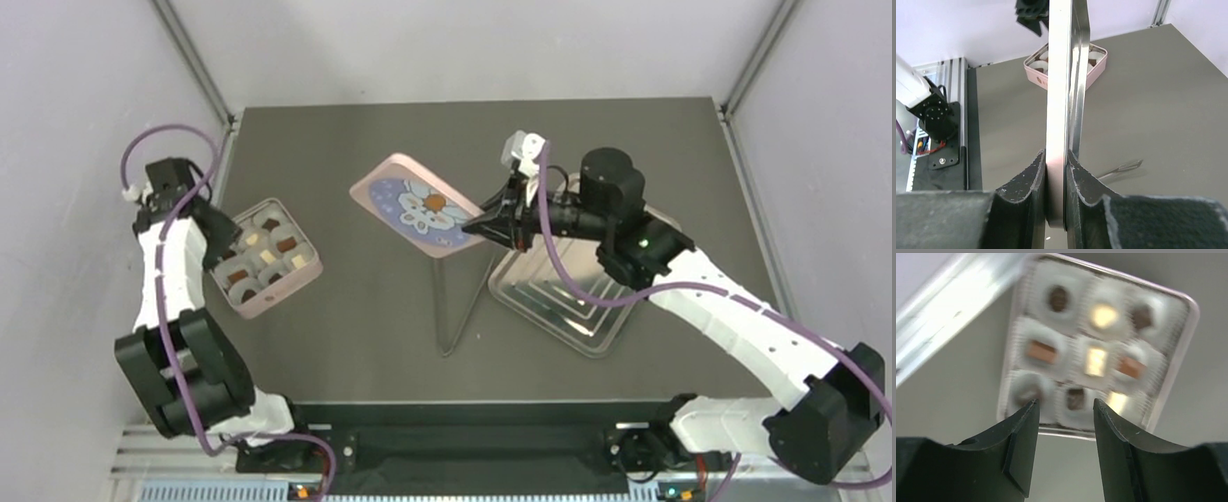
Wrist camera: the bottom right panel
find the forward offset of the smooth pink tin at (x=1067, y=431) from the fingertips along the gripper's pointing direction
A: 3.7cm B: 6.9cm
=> A
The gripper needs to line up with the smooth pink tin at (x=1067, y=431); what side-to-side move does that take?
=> 0.2cm to the right.
